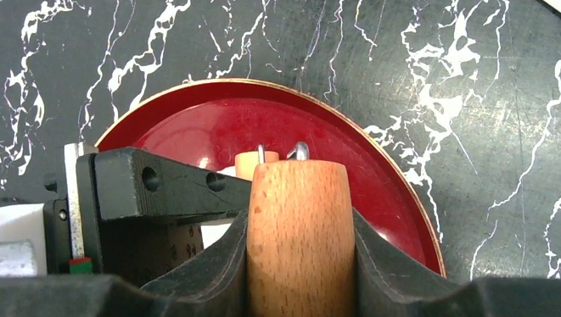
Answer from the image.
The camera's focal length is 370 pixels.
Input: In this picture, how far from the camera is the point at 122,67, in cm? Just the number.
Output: 31.7
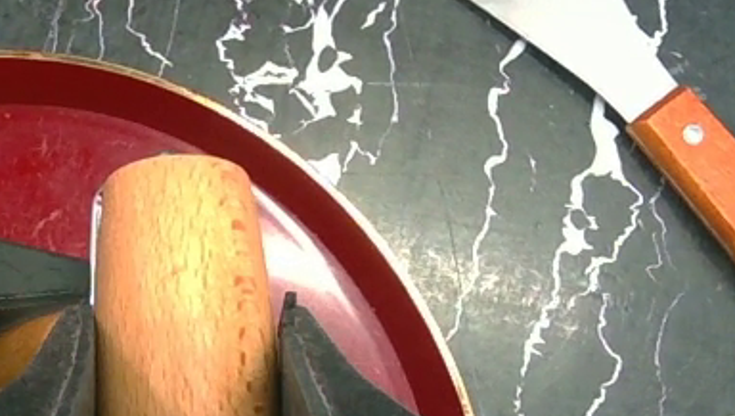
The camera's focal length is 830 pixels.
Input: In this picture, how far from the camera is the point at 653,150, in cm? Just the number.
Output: 29.3
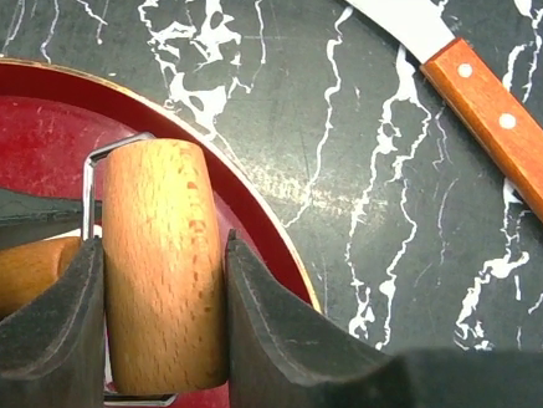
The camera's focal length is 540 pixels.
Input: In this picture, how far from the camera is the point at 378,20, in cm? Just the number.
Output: 27.3
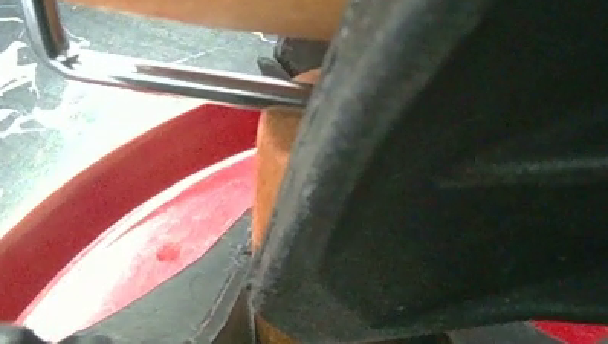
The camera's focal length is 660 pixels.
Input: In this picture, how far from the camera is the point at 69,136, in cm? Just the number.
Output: 23.9
